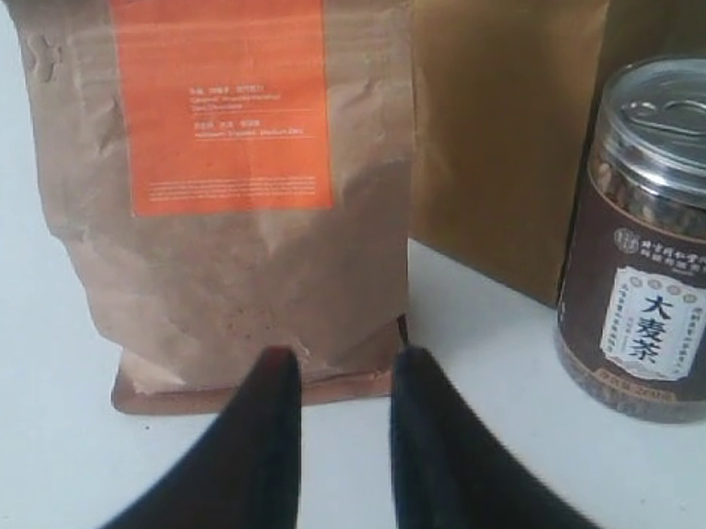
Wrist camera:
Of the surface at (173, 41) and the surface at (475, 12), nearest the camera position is the surface at (173, 41).
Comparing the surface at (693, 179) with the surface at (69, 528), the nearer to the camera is the surface at (693, 179).
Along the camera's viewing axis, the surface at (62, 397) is 31.4 cm out.
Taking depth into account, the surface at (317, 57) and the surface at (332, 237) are 6.1 cm apart.
